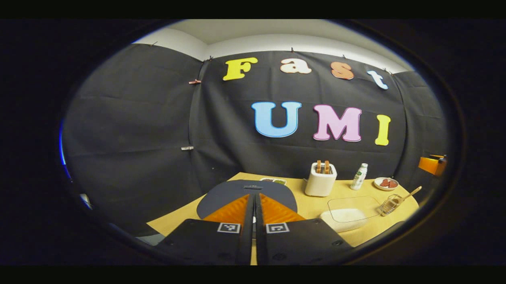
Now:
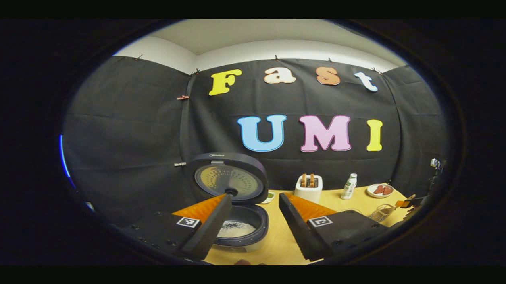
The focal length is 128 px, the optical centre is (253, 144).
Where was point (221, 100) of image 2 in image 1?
[235, 85]
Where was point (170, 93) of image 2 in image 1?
[182, 77]
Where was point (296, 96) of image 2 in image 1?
[312, 86]
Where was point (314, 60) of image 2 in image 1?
[329, 56]
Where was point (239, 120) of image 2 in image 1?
[253, 105]
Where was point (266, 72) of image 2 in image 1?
[282, 62]
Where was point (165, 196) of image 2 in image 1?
[169, 182]
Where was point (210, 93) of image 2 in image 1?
[224, 78]
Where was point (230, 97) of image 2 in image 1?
[244, 83]
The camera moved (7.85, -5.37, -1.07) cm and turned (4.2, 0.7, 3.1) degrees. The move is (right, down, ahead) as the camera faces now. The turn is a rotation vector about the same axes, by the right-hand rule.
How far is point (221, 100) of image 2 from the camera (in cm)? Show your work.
Same point in image 1: (235, 85)
Lens distortion: too large to triangulate
Depth ~ 95.2 cm
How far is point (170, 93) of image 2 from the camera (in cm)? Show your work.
Same point in image 1: (182, 77)
Lens distortion: too large to triangulate
Depth ~ 87.8 cm
